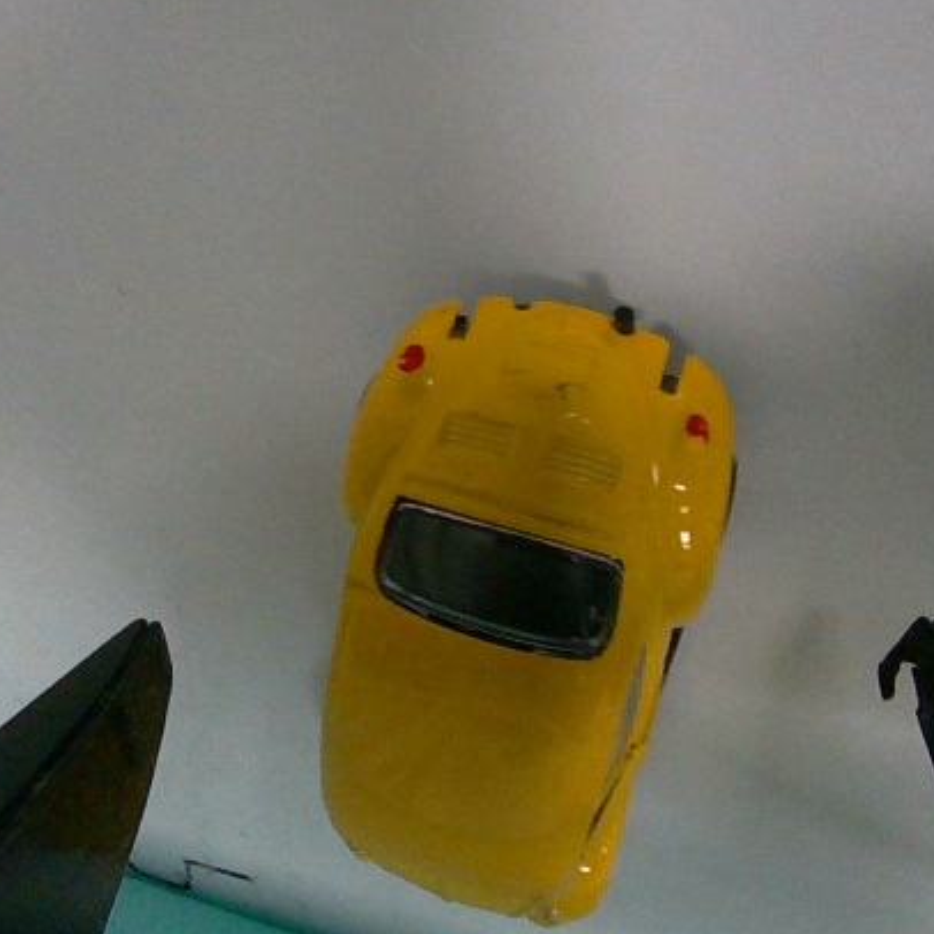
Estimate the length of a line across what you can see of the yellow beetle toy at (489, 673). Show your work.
Actual span: about 7.3 cm
Endpoints: (435, 892), (582, 305)
Span in the image = sqrt((582 - 435)^2 + (892 - 305)^2) = 605 px
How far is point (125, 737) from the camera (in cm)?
8.7
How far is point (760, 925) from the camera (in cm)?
16.2
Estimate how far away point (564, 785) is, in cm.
9.9
